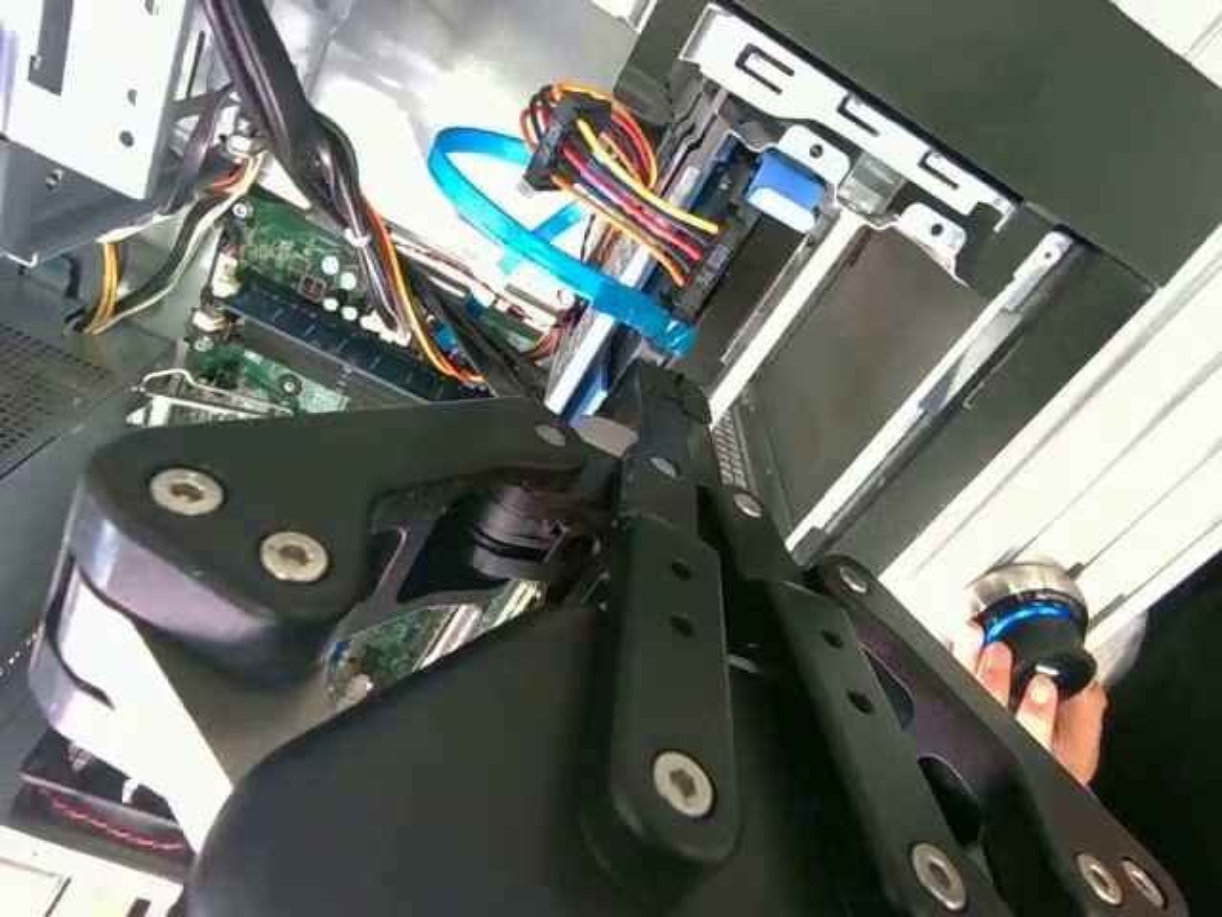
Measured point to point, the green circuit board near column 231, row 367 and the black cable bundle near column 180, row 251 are six centimetres apart.
